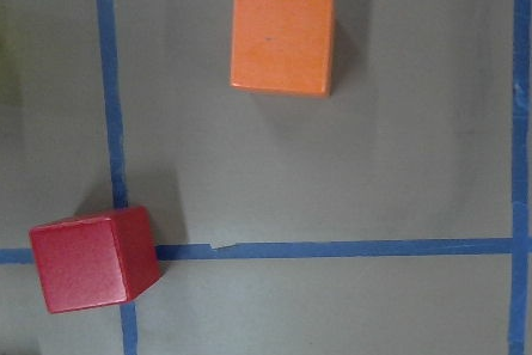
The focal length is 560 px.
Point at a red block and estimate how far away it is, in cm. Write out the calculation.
Pixel: (97, 258)
Edges: (86, 215), (105, 303)
Apparent span = sqrt((105 - 86)^2 + (303 - 215)^2) = 90 px
True span: about 4.9 cm
Depth = focal length * true span / apparent span = 560 * 4.9 / 90 = 30.5 cm
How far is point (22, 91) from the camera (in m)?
0.337
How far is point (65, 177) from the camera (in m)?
0.345
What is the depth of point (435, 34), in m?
0.322
